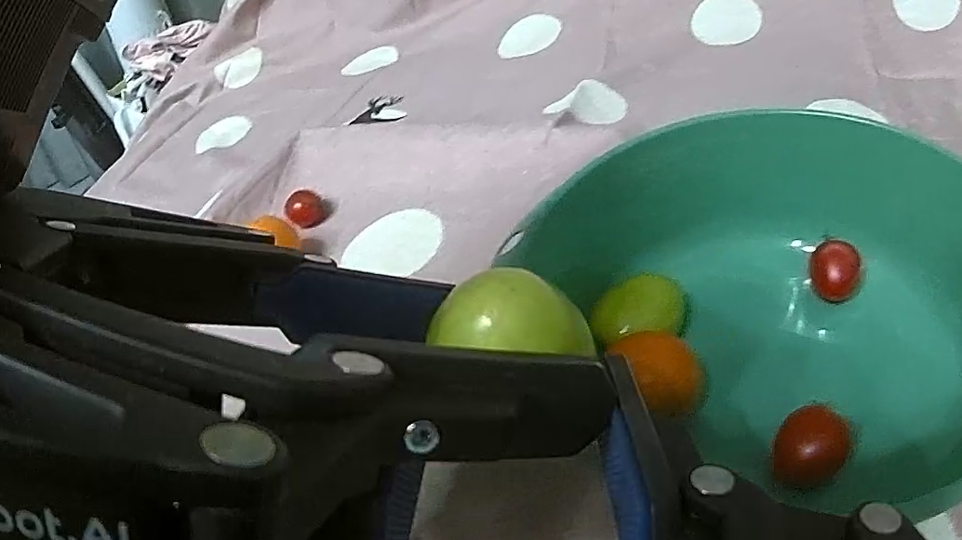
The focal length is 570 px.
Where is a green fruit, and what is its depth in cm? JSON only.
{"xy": [502, 307], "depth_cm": 10.3}
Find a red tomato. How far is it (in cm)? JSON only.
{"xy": [833, 260], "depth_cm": 24.3}
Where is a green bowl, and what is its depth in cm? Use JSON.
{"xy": [941, 361], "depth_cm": 19.4}
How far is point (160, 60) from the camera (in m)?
0.747
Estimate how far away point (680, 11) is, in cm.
52.1
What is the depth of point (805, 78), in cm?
41.9
